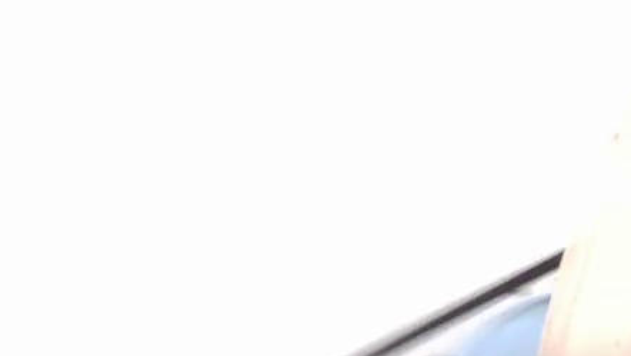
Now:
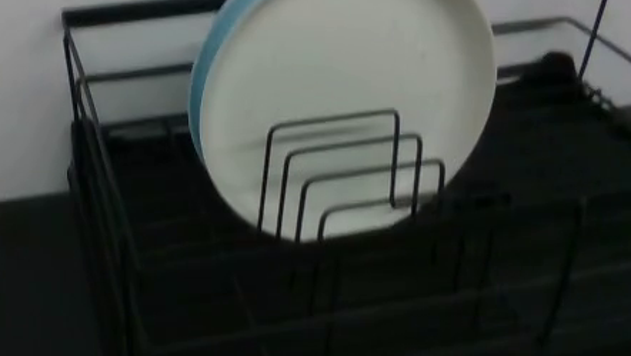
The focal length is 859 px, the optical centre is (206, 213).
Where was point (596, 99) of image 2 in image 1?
out of view
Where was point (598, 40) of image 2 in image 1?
out of view
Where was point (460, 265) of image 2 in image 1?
out of view
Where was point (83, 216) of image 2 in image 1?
out of view
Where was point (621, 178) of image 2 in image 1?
out of view
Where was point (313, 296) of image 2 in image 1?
out of view
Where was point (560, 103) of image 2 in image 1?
out of view
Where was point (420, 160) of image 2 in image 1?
out of view
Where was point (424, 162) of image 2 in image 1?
out of view
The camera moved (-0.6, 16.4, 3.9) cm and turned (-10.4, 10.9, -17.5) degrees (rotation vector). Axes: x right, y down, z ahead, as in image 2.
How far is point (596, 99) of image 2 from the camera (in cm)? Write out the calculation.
Same point in image 1: out of view, so can't triangulate
Depth ≈ 74.4 cm
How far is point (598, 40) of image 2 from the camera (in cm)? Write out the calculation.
Same point in image 1: out of view, so can't triangulate
Depth ≈ 75.5 cm
